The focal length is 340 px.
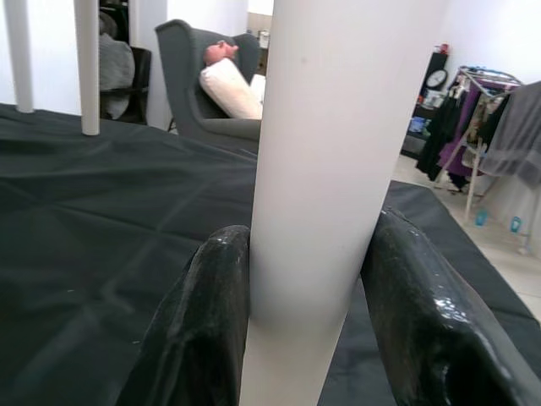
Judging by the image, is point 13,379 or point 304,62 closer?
point 304,62

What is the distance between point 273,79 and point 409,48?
0.027 m

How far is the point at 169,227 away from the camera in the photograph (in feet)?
1.209

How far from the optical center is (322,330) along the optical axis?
89 millimetres

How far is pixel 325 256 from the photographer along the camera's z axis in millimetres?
79

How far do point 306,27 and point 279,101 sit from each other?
1.5cm

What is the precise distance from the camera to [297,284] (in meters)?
0.082

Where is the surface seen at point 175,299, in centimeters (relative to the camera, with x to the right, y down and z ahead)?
(-1.8, 1.9, 6.5)

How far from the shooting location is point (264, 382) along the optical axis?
3.77 inches

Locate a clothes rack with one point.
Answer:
[490,127]

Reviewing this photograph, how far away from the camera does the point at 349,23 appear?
0.205ft

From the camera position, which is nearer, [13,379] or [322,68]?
[322,68]

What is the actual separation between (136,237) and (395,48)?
326 millimetres

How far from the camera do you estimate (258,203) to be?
8.2 centimetres

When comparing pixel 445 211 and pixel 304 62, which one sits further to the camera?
pixel 445 211

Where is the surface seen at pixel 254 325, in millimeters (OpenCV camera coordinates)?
(-4, 34, 91)

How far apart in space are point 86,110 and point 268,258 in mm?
675

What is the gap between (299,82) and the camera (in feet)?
0.222
